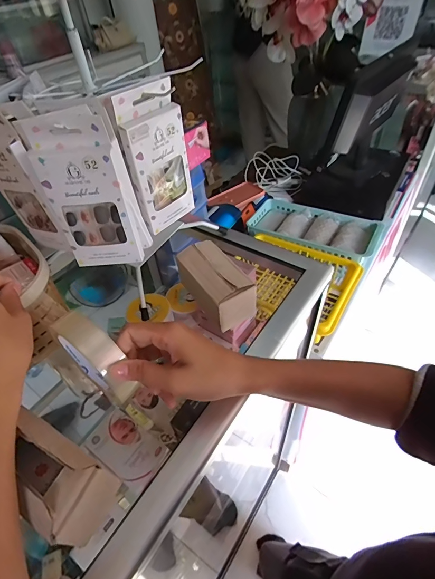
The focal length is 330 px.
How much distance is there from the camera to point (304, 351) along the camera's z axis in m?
0.521

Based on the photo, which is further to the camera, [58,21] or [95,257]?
[58,21]

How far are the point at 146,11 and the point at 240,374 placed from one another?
2.323 m

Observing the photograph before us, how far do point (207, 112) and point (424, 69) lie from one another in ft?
6.030

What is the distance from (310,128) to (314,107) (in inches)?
2.34

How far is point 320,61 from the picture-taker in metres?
0.938

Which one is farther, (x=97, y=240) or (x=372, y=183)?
(x=372, y=183)

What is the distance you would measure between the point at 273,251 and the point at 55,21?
73.87 inches

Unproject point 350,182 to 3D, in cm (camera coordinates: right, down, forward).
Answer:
(38.5, -30.9, 94.4)

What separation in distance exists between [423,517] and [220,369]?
1.177 meters

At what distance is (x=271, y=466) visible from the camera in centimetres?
112.3

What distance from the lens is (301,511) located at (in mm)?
1158

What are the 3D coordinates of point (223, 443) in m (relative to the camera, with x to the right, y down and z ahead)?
(0.021, 0.583, 1.236)

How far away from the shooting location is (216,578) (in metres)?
1.009

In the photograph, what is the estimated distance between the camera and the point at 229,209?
32.97 inches

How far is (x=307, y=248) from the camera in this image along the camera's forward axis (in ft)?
2.402

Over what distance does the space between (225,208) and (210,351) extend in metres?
0.624

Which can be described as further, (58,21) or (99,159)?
(58,21)

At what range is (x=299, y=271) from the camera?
45.3 cm

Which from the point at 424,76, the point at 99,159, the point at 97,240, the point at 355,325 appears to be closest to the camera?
the point at 99,159

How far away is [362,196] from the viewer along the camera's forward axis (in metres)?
0.906

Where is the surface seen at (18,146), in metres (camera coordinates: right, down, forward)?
(-0.168, -0.121, 0.275)

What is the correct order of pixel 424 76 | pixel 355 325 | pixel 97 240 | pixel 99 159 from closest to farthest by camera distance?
pixel 99 159 < pixel 97 240 < pixel 424 76 < pixel 355 325
